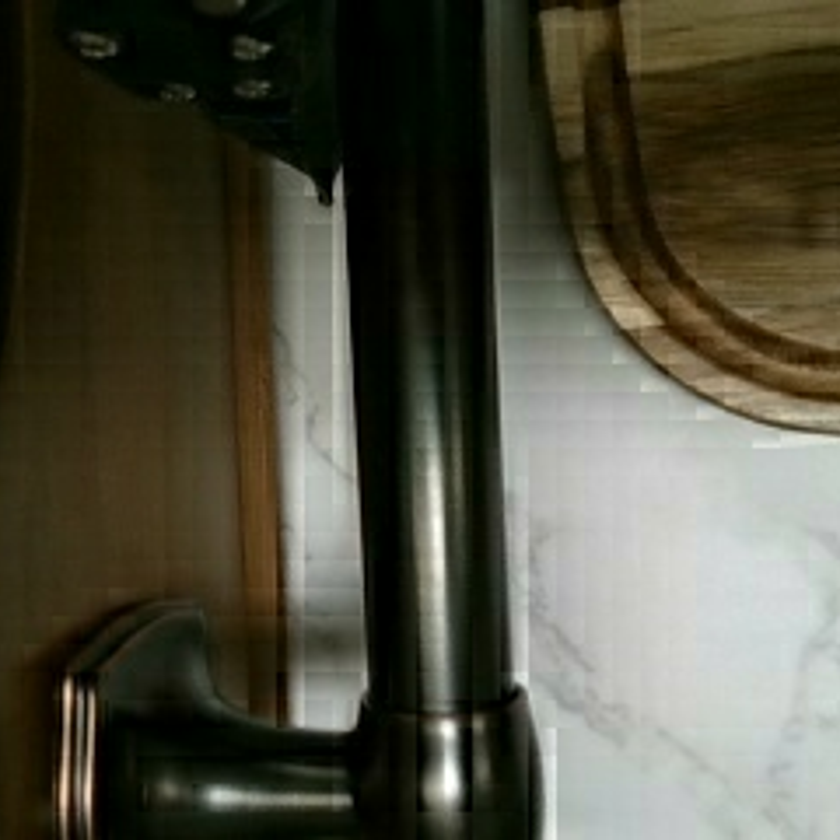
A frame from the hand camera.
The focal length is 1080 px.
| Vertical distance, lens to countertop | 9.1 in |
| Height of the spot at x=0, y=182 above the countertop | 4.2 in |
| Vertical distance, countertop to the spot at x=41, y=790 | 4.2 in |
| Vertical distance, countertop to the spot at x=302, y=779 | 3.3 in |
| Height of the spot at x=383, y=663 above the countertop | 3.2 in |
